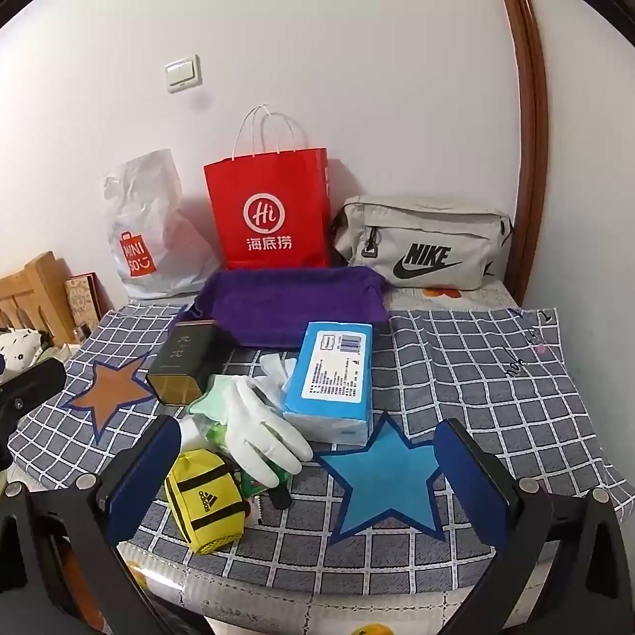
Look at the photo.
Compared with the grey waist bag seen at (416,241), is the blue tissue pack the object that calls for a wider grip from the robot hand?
No.
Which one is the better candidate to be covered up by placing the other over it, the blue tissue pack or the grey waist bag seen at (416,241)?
The blue tissue pack.
